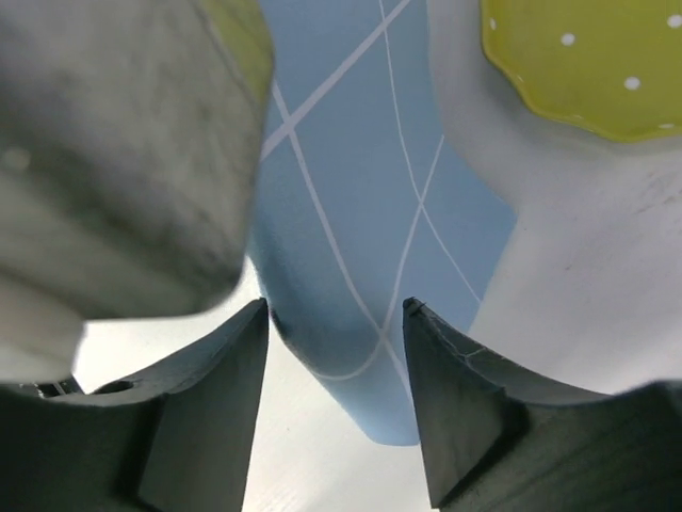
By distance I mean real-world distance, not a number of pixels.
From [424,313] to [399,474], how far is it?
0.225m

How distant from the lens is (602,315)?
0.257 meters

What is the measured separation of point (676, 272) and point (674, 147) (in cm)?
7.4

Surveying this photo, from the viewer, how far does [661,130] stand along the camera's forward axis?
23.0 centimetres

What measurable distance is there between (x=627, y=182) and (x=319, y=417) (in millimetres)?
265

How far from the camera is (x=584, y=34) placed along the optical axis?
0.830 ft

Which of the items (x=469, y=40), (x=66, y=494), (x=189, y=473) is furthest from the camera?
(x=469, y=40)

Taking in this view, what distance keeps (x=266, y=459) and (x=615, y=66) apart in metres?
0.370

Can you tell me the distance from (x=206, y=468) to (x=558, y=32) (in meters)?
0.301

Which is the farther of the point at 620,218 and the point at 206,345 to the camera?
the point at 620,218

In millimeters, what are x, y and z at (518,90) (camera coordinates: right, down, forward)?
(108, -102, 251)

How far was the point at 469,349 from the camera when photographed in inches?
3.82

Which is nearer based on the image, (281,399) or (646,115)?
(646,115)

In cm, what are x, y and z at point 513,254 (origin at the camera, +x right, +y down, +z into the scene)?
(11.4, -0.2, 27.4)

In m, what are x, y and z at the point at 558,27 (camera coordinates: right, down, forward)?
(0.136, -0.144, 0.257)

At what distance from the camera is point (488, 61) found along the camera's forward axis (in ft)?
0.845

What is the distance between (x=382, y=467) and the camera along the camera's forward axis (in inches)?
11.98

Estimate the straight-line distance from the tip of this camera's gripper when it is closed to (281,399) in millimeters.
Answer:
212

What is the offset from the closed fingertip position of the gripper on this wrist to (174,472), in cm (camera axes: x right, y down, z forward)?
(-2.5, 1.7, -8.3)

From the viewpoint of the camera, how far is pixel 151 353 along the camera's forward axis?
377 mm

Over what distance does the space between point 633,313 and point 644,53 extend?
0.154 metres

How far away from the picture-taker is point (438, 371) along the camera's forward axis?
0.100 meters

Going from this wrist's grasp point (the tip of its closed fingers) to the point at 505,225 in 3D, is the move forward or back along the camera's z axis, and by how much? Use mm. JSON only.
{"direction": "forward", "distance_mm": 123}

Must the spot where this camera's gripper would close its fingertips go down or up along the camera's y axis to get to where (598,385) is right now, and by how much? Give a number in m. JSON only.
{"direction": "down", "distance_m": 0.063}

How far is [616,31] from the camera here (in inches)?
9.77

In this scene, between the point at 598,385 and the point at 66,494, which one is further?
the point at 598,385

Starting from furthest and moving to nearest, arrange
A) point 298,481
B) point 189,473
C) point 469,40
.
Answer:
point 298,481 > point 469,40 > point 189,473
